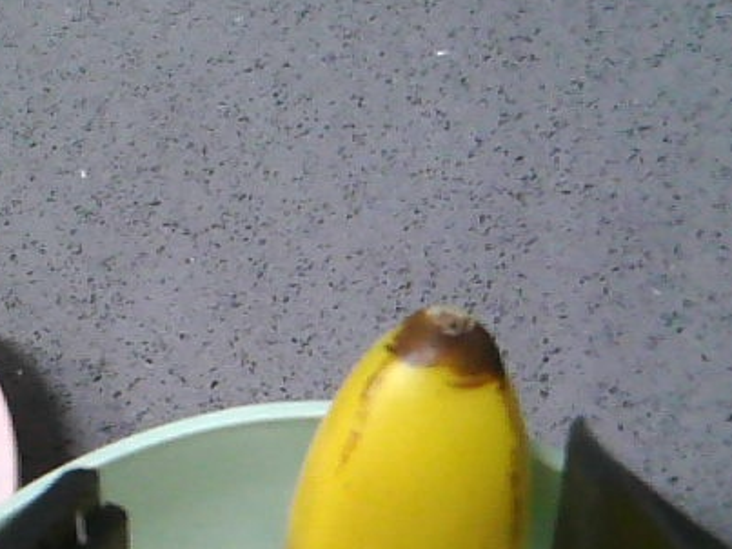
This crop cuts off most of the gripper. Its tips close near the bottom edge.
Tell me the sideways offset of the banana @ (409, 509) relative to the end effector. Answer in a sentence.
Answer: Taken left-right from the claw, the banana @ (409, 509) is located 1.0 cm right.
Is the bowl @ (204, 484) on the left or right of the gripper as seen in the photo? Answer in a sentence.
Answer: To bring the tool in line with the bowl @ (204, 484), nudge it left.
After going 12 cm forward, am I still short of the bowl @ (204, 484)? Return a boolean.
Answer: False
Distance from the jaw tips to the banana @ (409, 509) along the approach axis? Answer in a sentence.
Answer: The banana @ (409, 509) lies ahead of the gripper tips, along the gripper axis, by 1.0 cm.
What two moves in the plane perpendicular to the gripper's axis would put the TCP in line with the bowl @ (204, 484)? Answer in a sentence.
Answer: To line the gripper up with the bowl @ (204, 484) in its own frame, it should move 2.6 cm left and 3.2 cm down.
